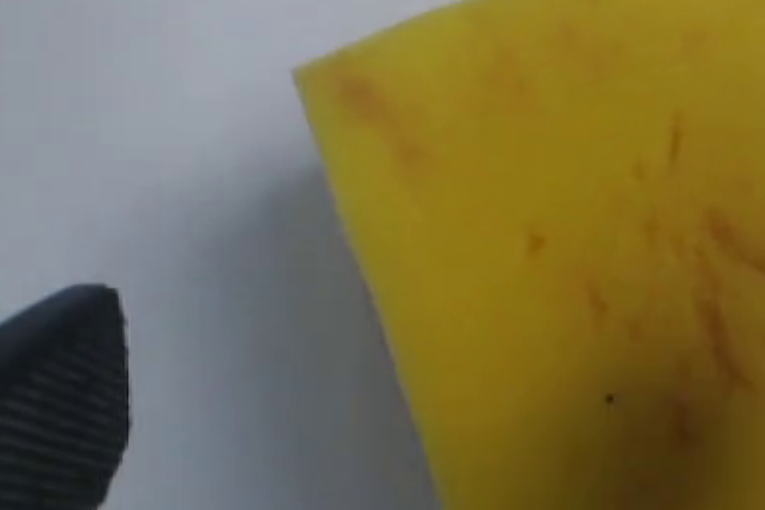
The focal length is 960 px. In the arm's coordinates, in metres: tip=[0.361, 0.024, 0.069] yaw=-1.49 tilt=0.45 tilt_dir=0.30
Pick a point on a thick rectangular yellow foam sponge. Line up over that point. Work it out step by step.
Thick rectangular yellow foam sponge: pixel (660, 294)
Where the gripper would land: (532, 348)
Offset right in the picture: about 0.021 m
Offset up in the picture: about 0.008 m
Picture right, in the arm's axes = (cos(yaw), sin(yaw)) = (cos(-1.49), sin(-1.49)) = (0.081, -0.997)
Picture up, in the arm's axes = (-sin(yaw), cos(yaw)) = (0.997, 0.081)
Move = offset right * picture right + offset up * picture up = 0.021 * (0.081, -0.997) + 0.008 * (0.997, 0.081) = (0.010, -0.020) m
Target = tip + move = (0.361, 0.024) + (0.010, -0.020) = (0.371, 0.004) m
Length of the move = sqrt(0.010^2 + (-0.020)^2) = 0.022 m
Already lined up (within 0.02 m)? 0.022 >= 0.02, so no
